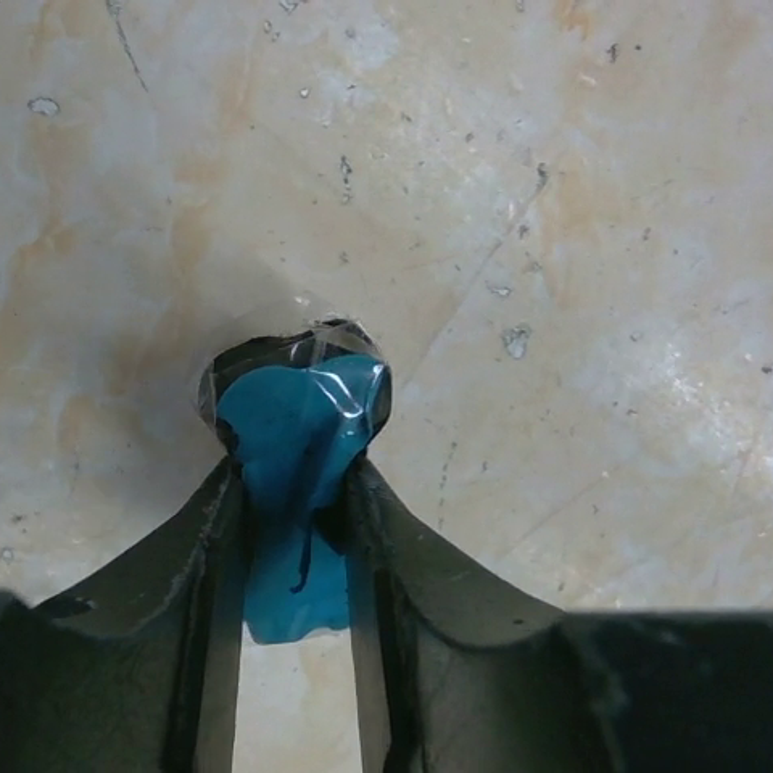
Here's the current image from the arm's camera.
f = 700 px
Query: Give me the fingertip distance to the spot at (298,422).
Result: 2.5 cm
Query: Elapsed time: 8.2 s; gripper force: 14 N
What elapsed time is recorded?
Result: 8.2 s
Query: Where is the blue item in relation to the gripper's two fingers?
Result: Between them
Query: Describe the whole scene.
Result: A dark two-fingered gripper reaches in from the bottom of the view and holds a blue item with clear, shiny material and dark parts around its top. Behind it is a worn, marbled surface in cream, grey and light orange, marked with scratches and chips.
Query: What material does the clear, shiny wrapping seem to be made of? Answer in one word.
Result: Plastic
